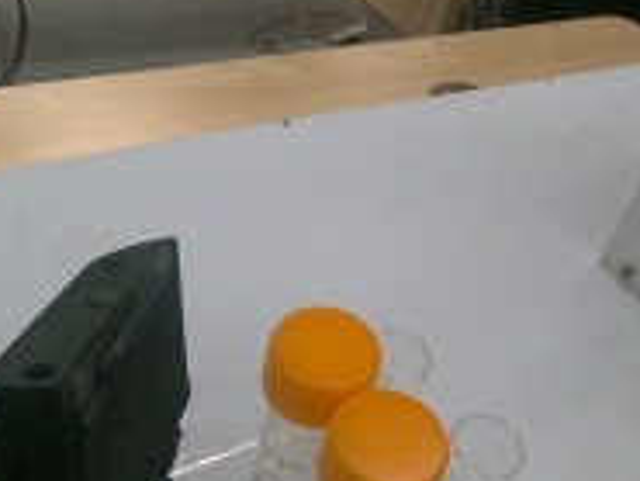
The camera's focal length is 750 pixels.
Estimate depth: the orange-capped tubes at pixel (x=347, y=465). 0.117 m
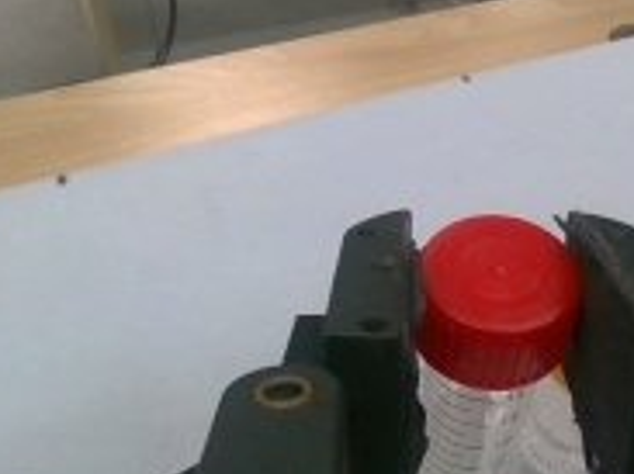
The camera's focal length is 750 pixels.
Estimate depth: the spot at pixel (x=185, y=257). 0.295 m
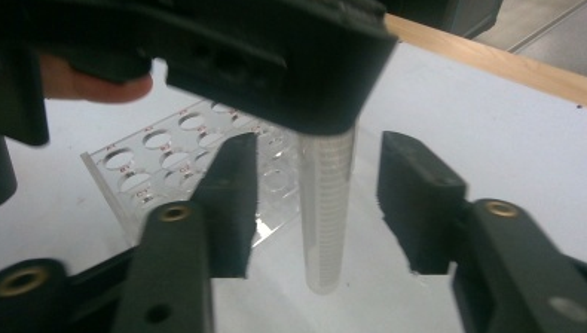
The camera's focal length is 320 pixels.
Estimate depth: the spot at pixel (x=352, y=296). 0.192 m
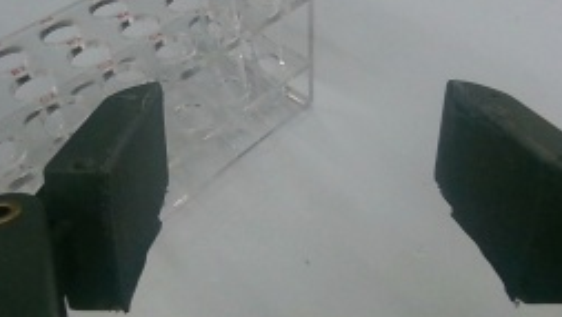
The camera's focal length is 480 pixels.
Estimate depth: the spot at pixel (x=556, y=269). 0.078 m
